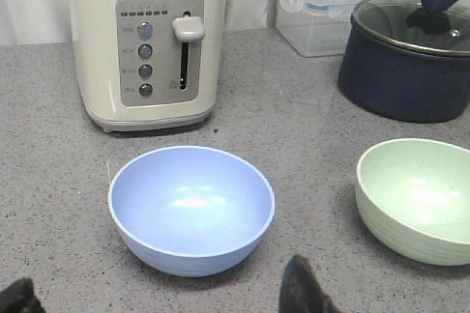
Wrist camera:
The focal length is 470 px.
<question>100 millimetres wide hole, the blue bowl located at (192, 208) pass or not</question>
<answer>no</answer>
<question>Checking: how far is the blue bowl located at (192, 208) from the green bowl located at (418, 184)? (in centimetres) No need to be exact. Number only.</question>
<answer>21</answer>
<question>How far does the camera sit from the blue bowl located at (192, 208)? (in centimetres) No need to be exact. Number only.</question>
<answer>44</answer>
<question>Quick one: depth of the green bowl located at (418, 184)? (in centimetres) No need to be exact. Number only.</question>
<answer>45</answer>
